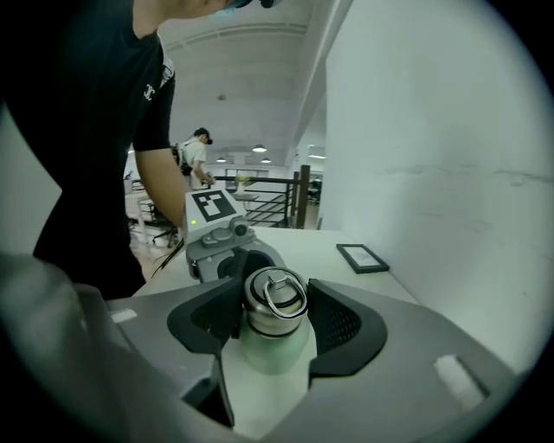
Give me the depth of the surface at (x=348, y=104).
Answer:
The surface at (x=348, y=104) has a depth from the camera of 49.5 centimeters.
If you measured straight from the surface at (x=348, y=104) to the surface at (x=216, y=226) with a ruler, what would you get?
Answer:
The vector from the surface at (x=348, y=104) to the surface at (x=216, y=226) has a length of 81.3 centimeters.
Report the depth value at the surface at (x=169, y=281).
Answer:
The z-distance from the camera to the surface at (x=169, y=281) is 23.1 centimeters.
please estimate depth for the surface at (x=216, y=226)
Answer:
The distance between the lens and the surface at (x=216, y=226) is 16.7 centimeters.
What is the distance between the camera and the surface at (x=251, y=123)?
Answer:
The depth of the surface at (x=251, y=123) is 373.2 centimeters.
